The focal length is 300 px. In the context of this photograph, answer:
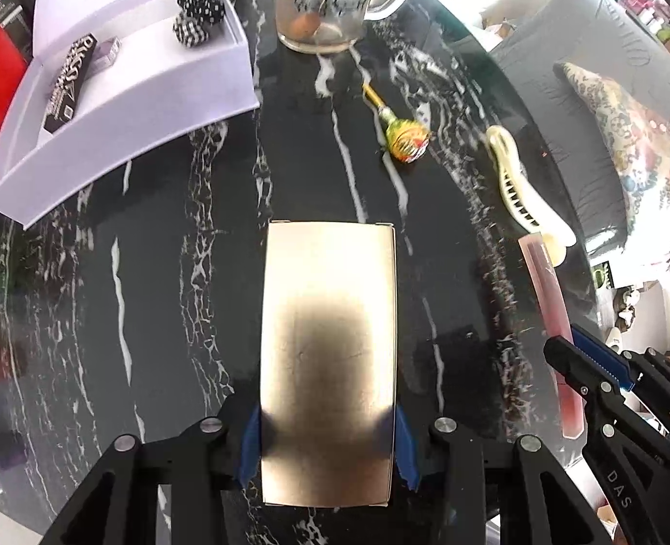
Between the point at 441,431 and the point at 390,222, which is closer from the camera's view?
the point at 441,431

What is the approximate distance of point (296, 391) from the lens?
88 millimetres

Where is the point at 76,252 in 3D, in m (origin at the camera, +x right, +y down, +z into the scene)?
(-0.178, -0.018, 0.147)

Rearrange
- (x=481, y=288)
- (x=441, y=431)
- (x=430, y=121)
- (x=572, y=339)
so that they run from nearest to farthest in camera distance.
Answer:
(x=441, y=431)
(x=572, y=339)
(x=481, y=288)
(x=430, y=121)

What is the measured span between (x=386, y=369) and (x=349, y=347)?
14 mm

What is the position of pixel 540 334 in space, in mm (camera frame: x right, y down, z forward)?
(147, 41, 172)

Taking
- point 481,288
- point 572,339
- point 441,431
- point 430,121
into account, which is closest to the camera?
point 441,431

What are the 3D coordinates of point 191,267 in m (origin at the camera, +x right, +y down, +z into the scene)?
(-0.082, -0.004, 0.156)

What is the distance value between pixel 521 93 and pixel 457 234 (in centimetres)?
38.6

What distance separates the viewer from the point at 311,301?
0.311ft

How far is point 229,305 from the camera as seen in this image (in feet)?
0.504

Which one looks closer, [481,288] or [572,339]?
[572,339]

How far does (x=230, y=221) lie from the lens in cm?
16.4

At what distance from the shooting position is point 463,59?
0.232 meters

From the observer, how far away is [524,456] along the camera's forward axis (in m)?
0.056

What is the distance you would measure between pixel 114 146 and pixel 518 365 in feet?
1.018

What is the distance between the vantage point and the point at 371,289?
3.82 inches

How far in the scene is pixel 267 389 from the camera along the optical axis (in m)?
0.087

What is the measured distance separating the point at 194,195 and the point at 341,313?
129mm

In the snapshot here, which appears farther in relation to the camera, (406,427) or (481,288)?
(481,288)

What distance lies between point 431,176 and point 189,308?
172mm

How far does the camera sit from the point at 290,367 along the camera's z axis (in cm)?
8.9

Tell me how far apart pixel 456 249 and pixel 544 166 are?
14.7 centimetres
